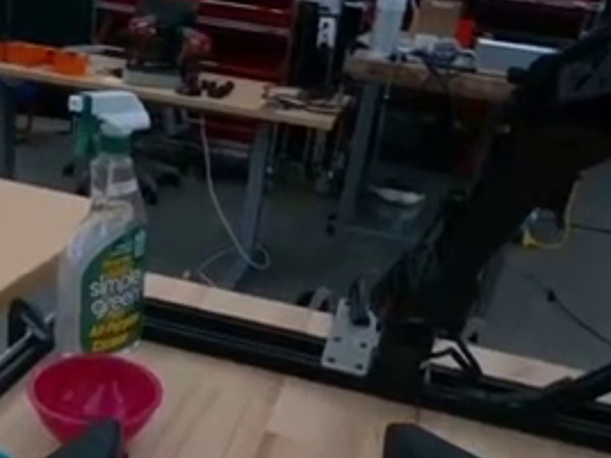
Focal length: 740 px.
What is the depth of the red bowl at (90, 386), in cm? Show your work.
Real size ≈ 11.6 cm
Edge pixels: (30, 398), (160, 398)
Size in pixels = 160 - 30 = 130 px
Distance from the camera = focal length × real size / size in pixels = 740 × 11.6 / 130 = 66.0 cm
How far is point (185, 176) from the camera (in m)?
4.460
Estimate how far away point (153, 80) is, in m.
3.072
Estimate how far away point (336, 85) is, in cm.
312.7
